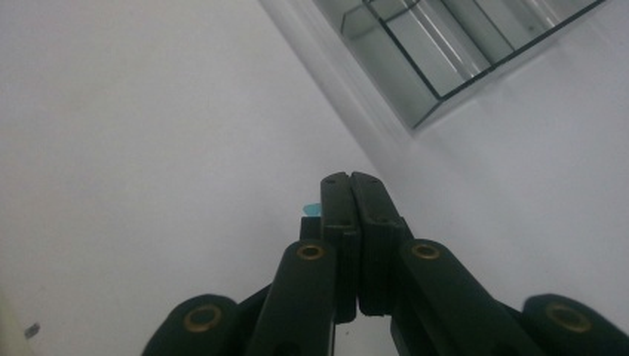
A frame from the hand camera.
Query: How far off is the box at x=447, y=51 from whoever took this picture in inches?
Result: roughly 6.8 inches
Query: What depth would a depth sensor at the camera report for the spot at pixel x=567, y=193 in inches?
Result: roughly 6.5 inches
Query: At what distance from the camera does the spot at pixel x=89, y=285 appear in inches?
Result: roughly 5.5 inches
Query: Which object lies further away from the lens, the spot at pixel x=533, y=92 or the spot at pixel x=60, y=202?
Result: the spot at pixel x=533, y=92
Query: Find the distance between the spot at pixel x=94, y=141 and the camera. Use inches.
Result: roughly 6.0 inches
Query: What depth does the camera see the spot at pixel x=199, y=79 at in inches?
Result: roughly 6.4 inches
